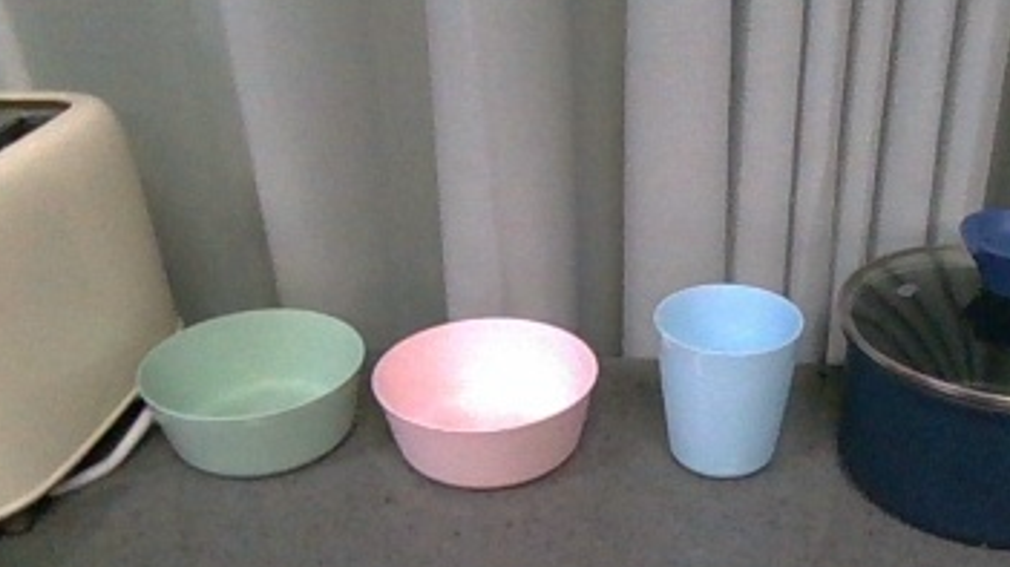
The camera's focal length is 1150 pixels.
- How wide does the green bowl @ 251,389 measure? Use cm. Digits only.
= 11.0
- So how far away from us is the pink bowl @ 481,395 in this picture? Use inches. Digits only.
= 25.3
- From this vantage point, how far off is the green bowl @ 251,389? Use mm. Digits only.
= 653
